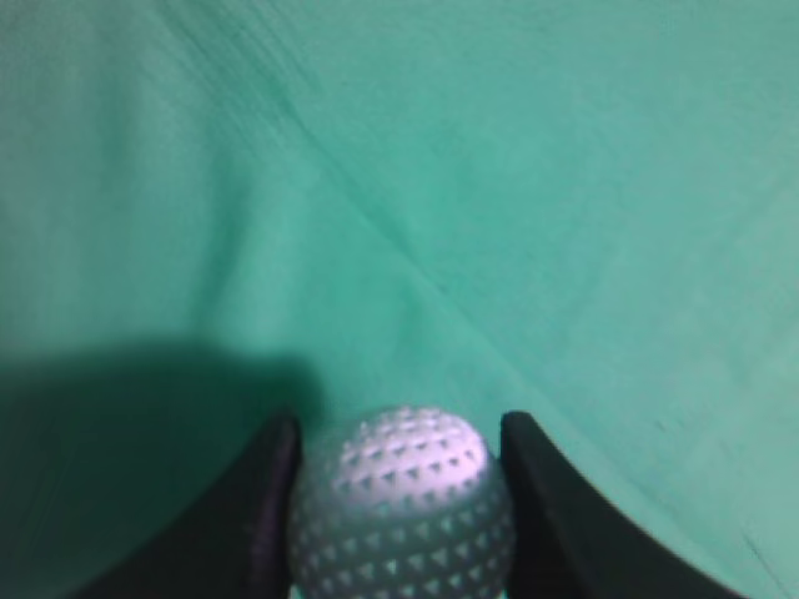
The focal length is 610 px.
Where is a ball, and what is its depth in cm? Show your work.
Location: (401, 511)
Endpoints: (290, 502), (511, 502)
Span in the image = 511 - 290 = 221 px
Physical span: about 3.5 cm
Distance from the camera = focal length * physical span / span in the image = 610 * 3.5 / 221 = 9.7 cm
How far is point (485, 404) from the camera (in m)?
0.190
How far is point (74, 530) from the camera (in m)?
0.188
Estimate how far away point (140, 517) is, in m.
0.189
